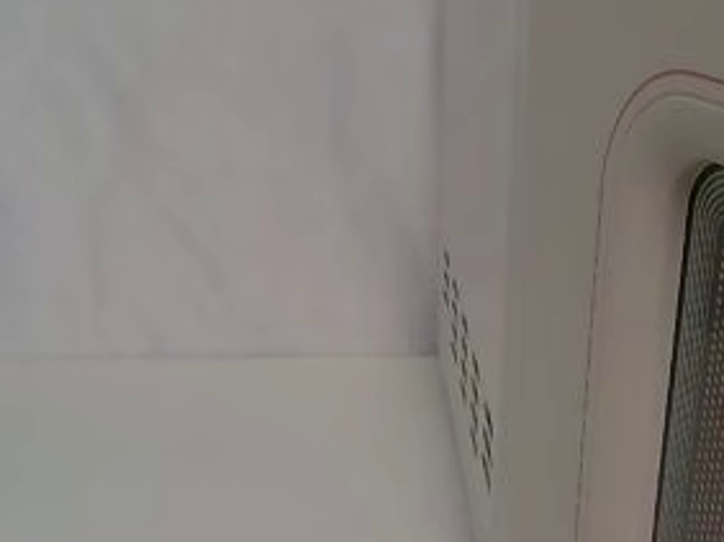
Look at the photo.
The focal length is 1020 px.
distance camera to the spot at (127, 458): 19.2 in
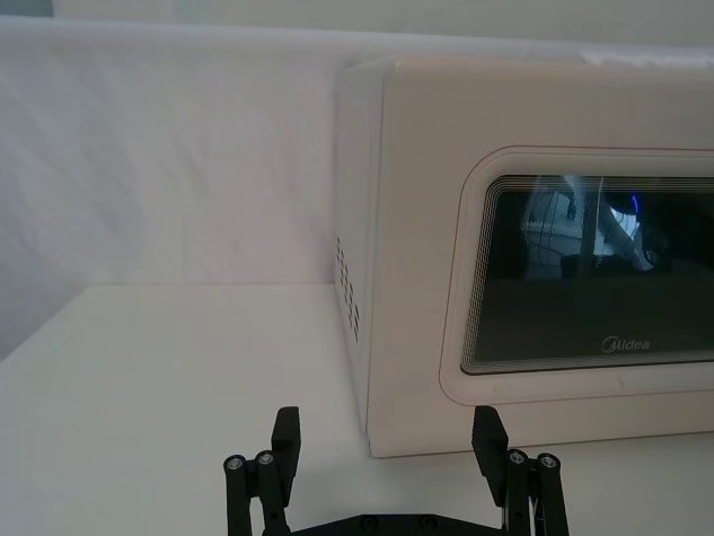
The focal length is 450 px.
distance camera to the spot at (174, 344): 17.4 in
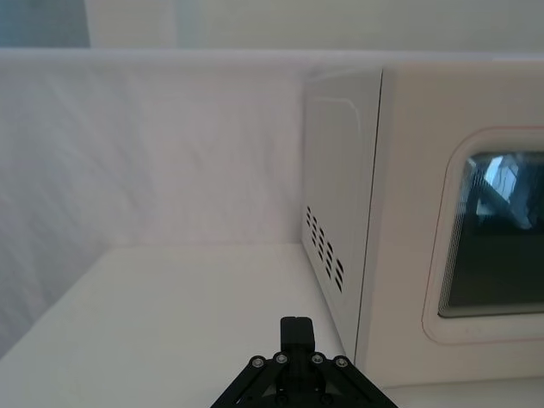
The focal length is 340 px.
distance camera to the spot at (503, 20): 23.7 in
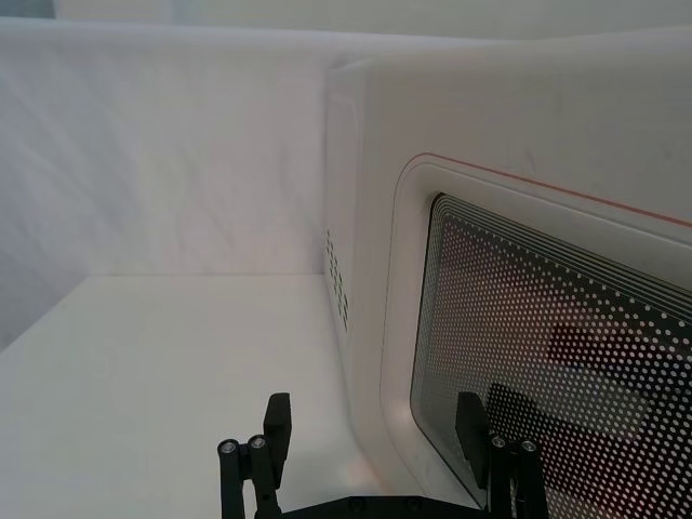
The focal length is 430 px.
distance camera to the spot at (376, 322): 10.0 in
